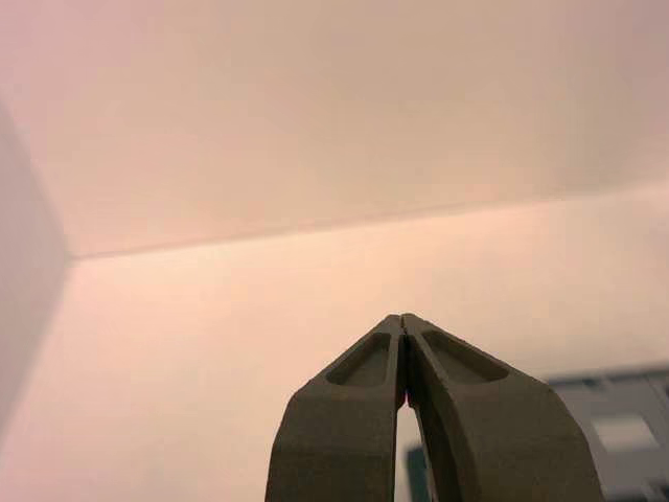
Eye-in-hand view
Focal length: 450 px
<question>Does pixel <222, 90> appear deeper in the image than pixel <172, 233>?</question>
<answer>No</answer>
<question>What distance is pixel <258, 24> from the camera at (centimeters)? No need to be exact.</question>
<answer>About 53cm</answer>
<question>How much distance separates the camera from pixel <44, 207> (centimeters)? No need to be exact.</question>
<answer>About 63cm</answer>
